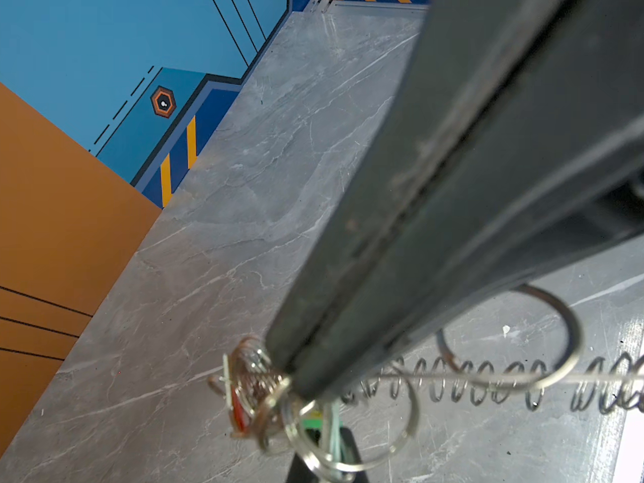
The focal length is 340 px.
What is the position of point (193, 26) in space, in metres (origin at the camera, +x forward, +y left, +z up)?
(0.585, 0.214, 0.337)

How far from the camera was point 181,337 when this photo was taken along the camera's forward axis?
50.5cm

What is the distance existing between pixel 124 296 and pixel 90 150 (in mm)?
219

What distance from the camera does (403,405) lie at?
0.385 metres

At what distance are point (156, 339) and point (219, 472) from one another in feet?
0.676

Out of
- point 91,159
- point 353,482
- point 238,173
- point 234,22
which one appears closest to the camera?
point 353,482

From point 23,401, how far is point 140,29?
1.811ft

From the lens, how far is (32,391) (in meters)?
0.522

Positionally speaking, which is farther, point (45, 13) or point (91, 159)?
point (91, 159)

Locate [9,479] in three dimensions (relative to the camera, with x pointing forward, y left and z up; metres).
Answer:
(0.488, 0.453, -0.325)

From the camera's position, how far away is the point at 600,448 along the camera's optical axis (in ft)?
1.054

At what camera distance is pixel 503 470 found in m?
0.335

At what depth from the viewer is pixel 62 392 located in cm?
52.3

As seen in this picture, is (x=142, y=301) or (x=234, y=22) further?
(x=234, y=22)

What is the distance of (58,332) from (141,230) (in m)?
0.191

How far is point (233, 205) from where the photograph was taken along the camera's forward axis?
1.914 feet

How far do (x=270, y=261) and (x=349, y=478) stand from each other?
453 millimetres

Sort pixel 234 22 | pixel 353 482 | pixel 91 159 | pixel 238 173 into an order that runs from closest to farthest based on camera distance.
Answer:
1. pixel 353 482
2. pixel 91 159
3. pixel 238 173
4. pixel 234 22

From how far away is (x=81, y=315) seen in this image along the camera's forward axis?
55.5 centimetres

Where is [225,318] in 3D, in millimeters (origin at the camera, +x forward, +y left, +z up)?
(497, 141, -107)

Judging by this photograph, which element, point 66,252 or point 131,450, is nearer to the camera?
point 131,450

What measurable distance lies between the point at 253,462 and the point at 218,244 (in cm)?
30.2

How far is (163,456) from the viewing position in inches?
17.28
